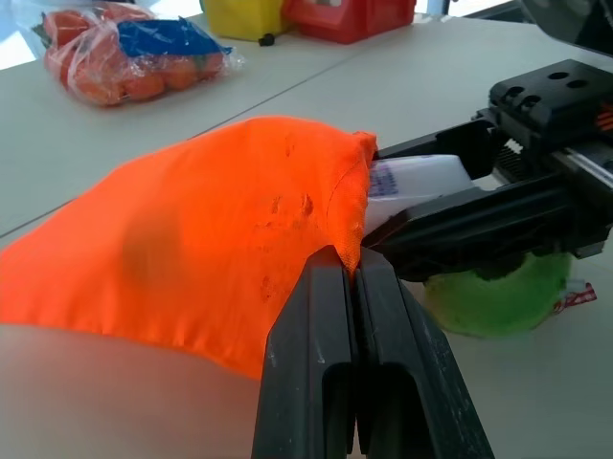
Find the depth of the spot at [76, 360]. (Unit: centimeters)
15.9 cm

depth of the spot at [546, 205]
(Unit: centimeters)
11.8 cm

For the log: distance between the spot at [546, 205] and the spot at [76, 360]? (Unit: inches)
7.4 in

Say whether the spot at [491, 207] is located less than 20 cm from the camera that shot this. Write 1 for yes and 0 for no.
1

